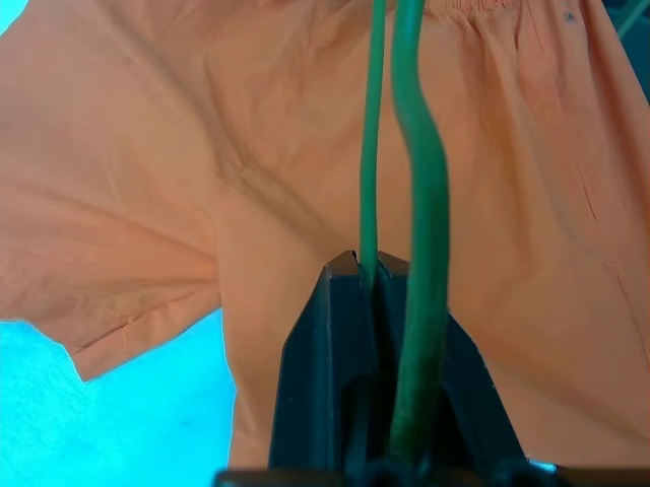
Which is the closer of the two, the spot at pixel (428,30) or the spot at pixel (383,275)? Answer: The spot at pixel (383,275).
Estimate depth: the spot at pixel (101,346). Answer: 21.8 cm.
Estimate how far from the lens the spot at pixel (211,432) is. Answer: 20.0 cm.
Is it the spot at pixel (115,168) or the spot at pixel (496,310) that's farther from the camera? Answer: The spot at pixel (115,168).
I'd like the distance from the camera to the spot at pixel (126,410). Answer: 20.6 cm.
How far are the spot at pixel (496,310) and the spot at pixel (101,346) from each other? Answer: 21.4 cm.
